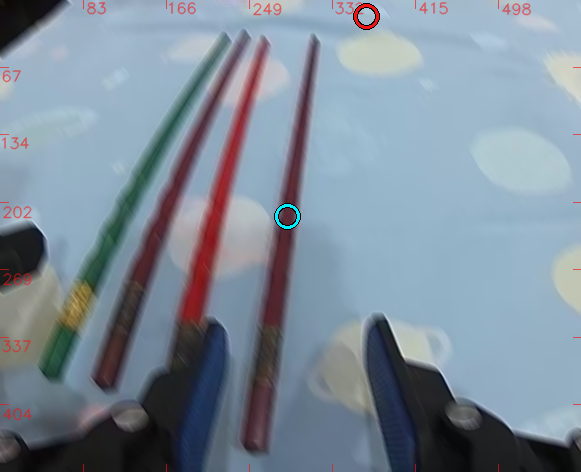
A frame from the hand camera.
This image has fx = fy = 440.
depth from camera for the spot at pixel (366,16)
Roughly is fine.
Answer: 29 cm
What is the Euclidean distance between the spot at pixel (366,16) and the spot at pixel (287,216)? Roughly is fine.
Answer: 20 cm
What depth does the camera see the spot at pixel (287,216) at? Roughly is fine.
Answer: 17 cm
